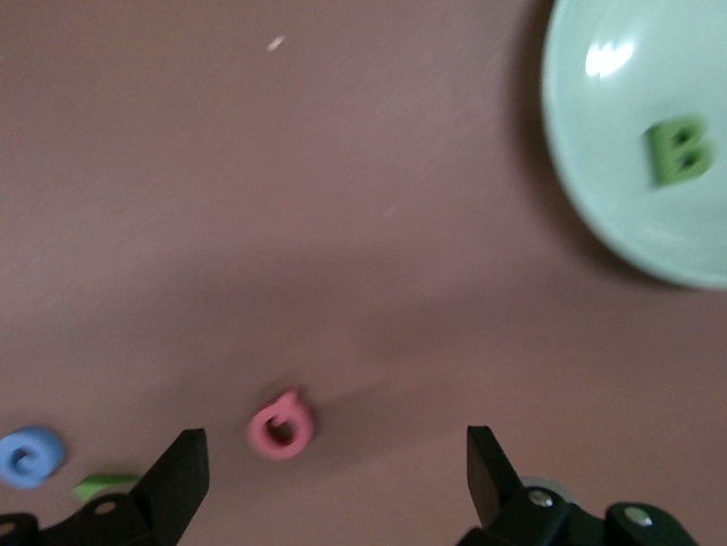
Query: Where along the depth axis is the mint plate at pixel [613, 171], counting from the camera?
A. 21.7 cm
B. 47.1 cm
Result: A
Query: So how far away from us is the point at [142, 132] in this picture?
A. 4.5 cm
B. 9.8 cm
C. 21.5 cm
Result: C
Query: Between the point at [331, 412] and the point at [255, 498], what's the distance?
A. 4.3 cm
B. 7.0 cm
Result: B
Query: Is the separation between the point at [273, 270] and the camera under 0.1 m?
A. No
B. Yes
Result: A
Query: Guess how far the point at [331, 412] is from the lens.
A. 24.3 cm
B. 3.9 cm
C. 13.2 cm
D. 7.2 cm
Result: A
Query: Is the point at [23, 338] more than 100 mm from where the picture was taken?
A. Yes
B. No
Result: A
